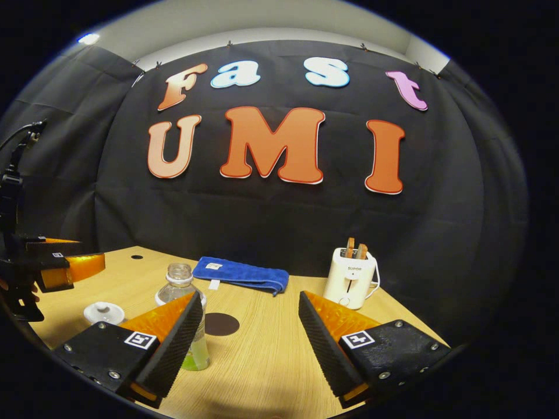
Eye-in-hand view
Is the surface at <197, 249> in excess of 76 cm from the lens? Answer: no
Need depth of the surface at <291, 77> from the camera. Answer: 54.4 cm
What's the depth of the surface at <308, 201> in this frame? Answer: 53.4 cm
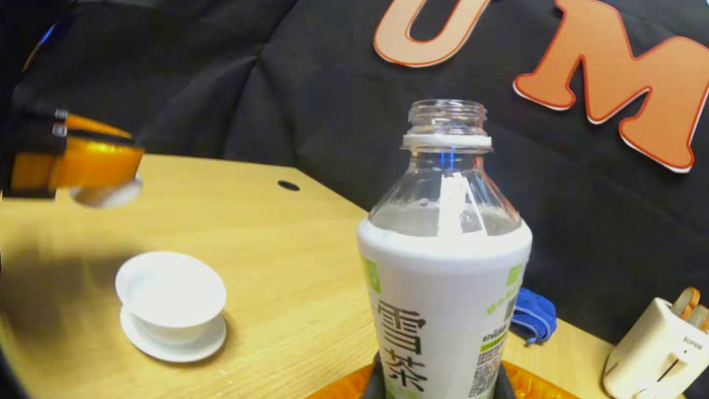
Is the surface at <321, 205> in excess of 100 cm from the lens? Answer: no
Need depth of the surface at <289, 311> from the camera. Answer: 27.3 cm
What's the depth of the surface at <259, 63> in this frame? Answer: 82.1 cm
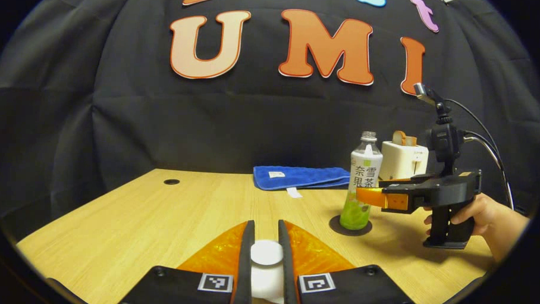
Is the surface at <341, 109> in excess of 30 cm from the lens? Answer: yes
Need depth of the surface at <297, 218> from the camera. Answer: 42.2 cm
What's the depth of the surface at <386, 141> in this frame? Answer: 66.1 cm
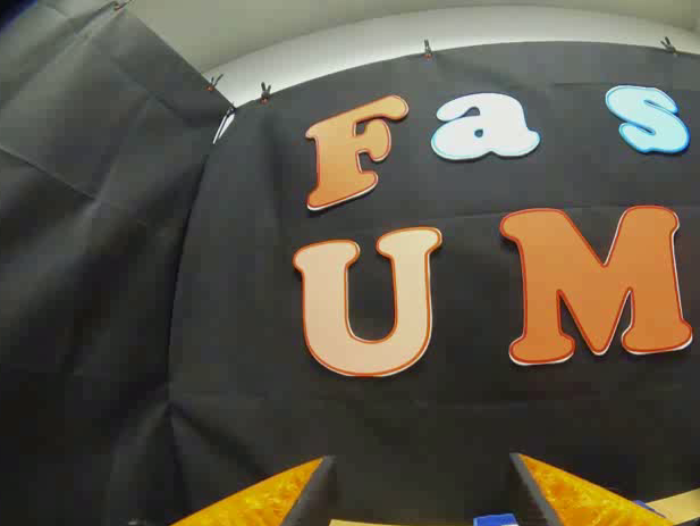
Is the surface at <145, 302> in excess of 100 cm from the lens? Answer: no
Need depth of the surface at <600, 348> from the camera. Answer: 47.8 cm
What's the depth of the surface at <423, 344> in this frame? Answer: 63.2 cm
